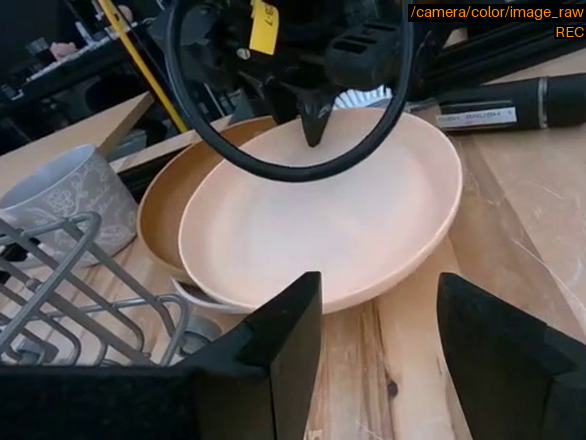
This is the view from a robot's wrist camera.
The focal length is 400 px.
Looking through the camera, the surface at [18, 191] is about 16.7 inches away.
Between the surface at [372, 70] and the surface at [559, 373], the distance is 7.3 inches.
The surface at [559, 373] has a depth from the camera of 2.1 inches.
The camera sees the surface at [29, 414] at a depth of 1.5 inches.
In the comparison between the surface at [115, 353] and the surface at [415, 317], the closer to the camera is the surface at [415, 317].
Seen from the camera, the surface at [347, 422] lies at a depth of 7.5 inches.
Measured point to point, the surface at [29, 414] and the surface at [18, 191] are 18.2 inches apart.
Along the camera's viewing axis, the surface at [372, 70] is 8.2 inches out.
